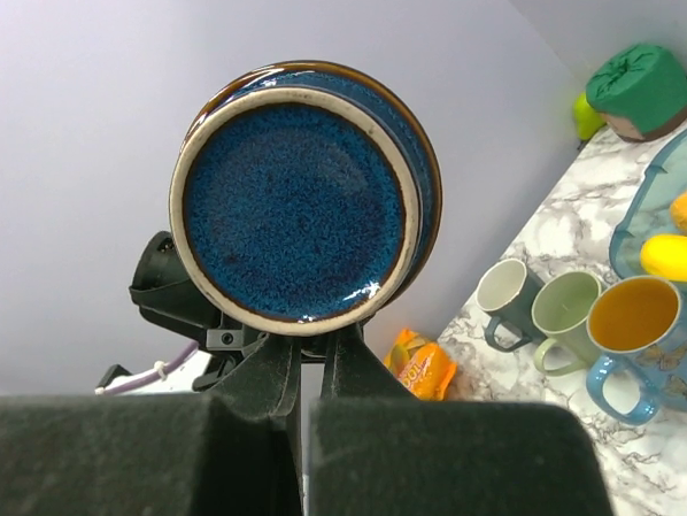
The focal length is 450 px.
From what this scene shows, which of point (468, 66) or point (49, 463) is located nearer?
point (49, 463)

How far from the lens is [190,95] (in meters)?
0.678

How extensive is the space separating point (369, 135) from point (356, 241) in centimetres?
2.2

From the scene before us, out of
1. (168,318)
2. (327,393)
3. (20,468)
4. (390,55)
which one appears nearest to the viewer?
(20,468)

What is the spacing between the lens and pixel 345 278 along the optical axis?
0.095 meters

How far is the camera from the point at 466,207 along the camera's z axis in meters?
0.833

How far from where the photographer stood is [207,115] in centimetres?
8.9

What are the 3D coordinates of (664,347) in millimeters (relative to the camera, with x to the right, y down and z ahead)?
(274, 77, 383)

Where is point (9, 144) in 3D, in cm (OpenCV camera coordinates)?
(-47.7, -16.3, 63.4)

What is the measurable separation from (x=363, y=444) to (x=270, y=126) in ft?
0.227

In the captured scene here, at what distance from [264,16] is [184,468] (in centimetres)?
76.3

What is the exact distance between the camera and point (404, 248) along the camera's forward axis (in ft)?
0.302

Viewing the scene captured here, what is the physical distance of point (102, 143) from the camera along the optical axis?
2.172 feet

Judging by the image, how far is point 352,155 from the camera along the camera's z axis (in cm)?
8.8

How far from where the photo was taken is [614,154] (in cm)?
74.8

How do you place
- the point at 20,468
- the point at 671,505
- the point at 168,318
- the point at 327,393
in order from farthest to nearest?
the point at 671,505 → the point at 168,318 → the point at 327,393 → the point at 20,468

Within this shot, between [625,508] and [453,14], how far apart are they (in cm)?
73.4

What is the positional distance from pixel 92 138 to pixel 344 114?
0.700 m

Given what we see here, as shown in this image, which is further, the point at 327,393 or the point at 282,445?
the point at 327,393

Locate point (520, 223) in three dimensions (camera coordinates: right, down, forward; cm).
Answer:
(34.2, -6.6, 86.8)

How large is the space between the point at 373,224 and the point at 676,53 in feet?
2.609

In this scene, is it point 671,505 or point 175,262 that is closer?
point 175,262

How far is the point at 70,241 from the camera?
67.9 centimetres
